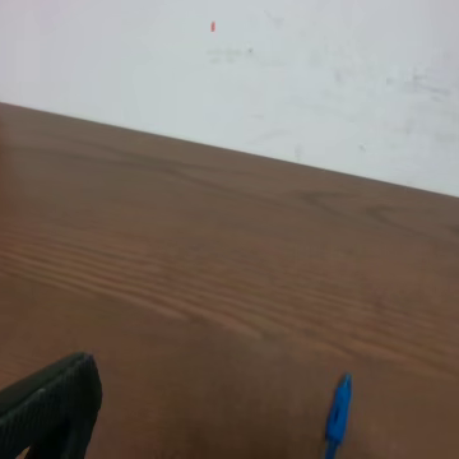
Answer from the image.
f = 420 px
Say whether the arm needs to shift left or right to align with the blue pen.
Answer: Right, I think.
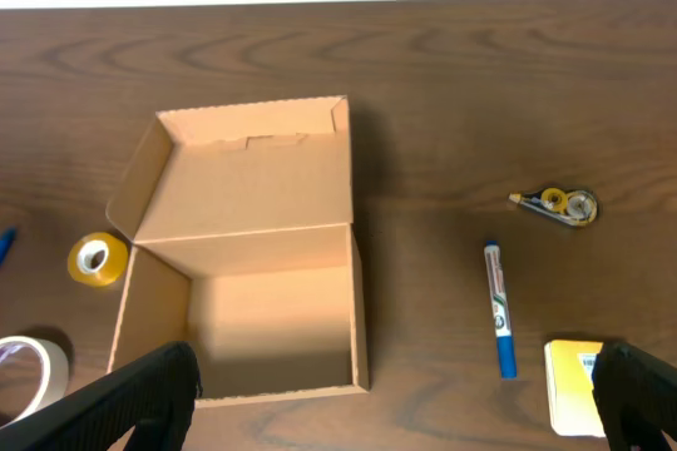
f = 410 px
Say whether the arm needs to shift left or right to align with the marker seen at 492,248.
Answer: Right, I think.
